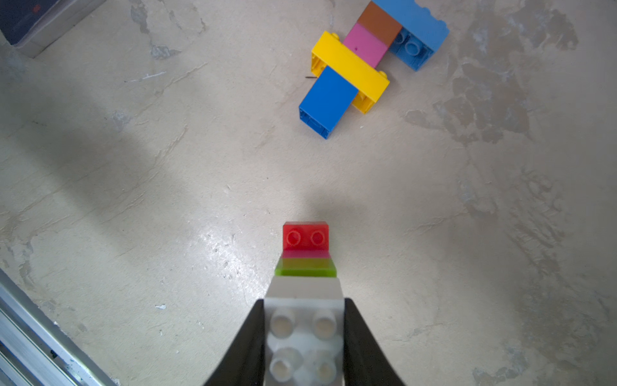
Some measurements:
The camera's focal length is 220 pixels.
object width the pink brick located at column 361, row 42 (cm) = 1.9
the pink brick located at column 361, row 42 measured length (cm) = 3.1
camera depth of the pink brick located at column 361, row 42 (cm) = 17.0
